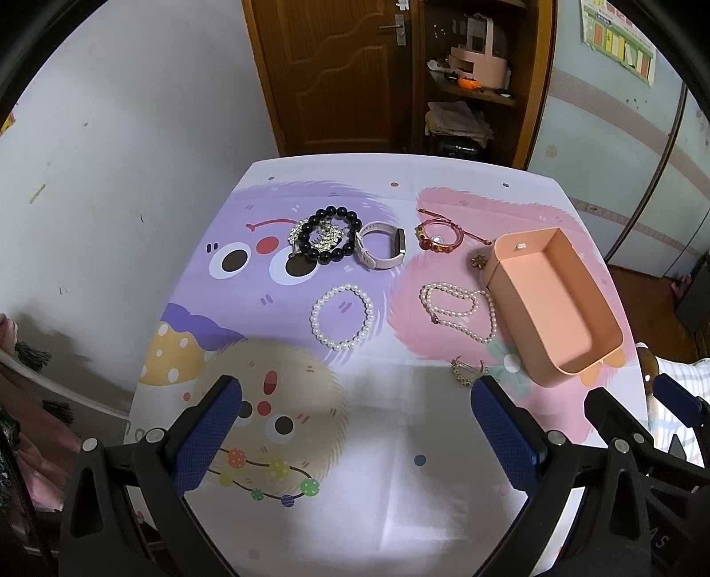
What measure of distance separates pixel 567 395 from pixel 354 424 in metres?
0.233

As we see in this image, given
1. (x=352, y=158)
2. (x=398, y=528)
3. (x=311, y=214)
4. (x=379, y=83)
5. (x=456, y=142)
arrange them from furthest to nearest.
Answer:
(x=379, y=83) → (x=456, y=142) → (x=352, y=158) → (x=311, y=214) → (x=398, y=528)

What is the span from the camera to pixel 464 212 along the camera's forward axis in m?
0.377

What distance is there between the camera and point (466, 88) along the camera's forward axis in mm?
688

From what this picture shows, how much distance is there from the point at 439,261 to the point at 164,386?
37.2cm

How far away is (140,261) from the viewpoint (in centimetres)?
70.5

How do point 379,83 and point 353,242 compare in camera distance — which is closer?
point 353,242

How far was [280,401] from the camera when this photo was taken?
0.815 ft

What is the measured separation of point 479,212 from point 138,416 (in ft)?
1.823

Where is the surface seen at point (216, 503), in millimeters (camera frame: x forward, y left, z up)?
(189, 135, -199)

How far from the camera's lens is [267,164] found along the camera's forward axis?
1.654 ft

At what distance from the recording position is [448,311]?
0.285m

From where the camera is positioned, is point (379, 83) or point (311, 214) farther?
point (379, 83)

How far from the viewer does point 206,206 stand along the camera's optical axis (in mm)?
1019

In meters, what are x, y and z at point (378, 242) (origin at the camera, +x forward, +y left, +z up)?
(0.351, -0.033, 0.077)

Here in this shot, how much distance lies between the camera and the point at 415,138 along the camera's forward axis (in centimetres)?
139.2

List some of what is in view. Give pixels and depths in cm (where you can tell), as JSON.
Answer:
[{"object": "tablecloth", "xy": [377, 488], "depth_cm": 19.8}, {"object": "round pearl bracelet", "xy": [342, 318]}, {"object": "small brass-coloured trinket", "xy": [479, 262], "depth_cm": 31.9}, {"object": "pink watch", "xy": [380, 249], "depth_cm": 34.4}]

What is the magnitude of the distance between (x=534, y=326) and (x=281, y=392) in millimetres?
255
